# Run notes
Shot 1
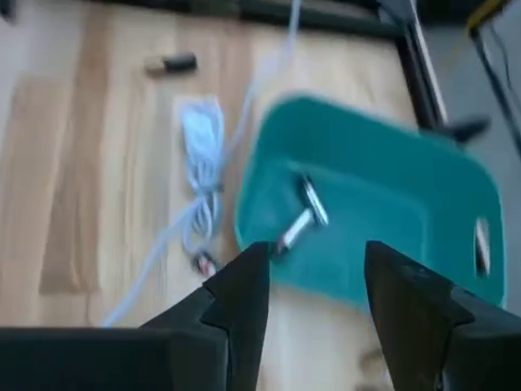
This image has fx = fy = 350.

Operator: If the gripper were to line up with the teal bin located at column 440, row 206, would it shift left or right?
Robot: Right.
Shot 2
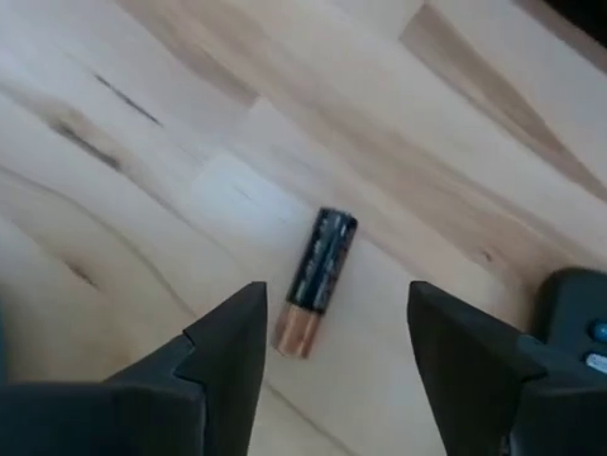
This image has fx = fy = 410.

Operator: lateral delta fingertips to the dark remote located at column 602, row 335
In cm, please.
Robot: Right by 8.2 centimetres.
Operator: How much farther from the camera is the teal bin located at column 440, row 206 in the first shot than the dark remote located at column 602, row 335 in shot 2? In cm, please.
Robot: 21.2 centimetres.
